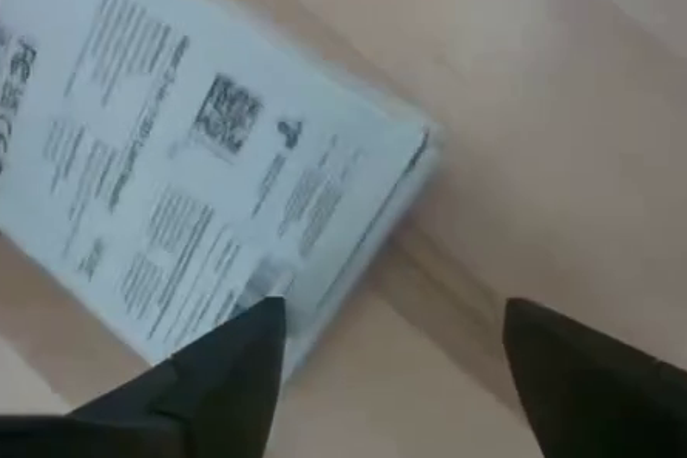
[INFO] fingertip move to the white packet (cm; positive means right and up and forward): [-5.0, 2.4, 3.2]
